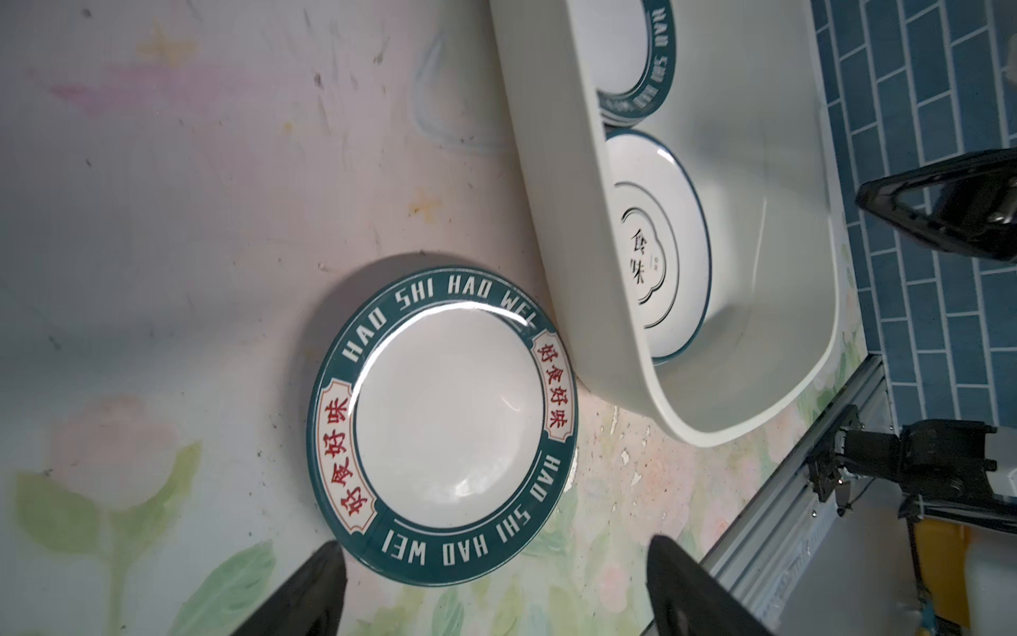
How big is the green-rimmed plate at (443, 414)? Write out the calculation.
Actual span: about 17.8 cm
Edges: (308, 426), (576, 426)
Span in pixels = 576 - 308 = 268 px
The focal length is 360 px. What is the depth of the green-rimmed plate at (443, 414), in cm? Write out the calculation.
Distance from the camera = focal length * actual span / span in pixels = 360 * 17.8 / 268 = 23.9 cm
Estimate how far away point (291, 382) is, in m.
0.190
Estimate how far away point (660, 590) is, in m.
0.083
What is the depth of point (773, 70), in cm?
35.9
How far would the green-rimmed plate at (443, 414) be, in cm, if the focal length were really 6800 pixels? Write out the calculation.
Distance from the camera = focal length * actual span / span in pixels = 6800 * 17.8 / 268 = 451.6 cm
